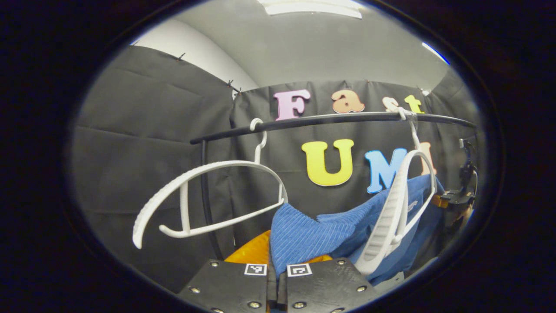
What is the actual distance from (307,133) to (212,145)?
639 mm

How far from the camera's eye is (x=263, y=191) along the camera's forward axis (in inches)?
32.32

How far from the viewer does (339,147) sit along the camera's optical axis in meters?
0.805

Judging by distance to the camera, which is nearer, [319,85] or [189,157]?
[189,157]

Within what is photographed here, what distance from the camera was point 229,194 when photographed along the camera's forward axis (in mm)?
841

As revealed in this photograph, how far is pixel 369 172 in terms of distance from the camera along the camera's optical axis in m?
0.721

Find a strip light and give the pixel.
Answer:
(312, 7)

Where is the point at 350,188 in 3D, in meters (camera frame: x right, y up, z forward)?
(0.435, -0.206, 0.733)

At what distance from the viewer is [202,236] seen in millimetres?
614

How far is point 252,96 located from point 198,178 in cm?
88.4

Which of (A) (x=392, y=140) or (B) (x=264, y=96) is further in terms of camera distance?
(B) (x=264, y=96)

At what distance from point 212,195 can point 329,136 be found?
837mm

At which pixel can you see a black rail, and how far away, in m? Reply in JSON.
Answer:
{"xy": [330, 119], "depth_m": 0.215}

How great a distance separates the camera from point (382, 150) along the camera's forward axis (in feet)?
2.389

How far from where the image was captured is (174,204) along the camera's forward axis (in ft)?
1.793

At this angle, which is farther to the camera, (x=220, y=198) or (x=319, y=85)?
(x=319, y=85)

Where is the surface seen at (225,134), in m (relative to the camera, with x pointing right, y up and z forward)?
(-0.115, 0.059, 0.285)

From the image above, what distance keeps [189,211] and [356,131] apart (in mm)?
1156

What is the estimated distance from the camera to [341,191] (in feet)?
2.439
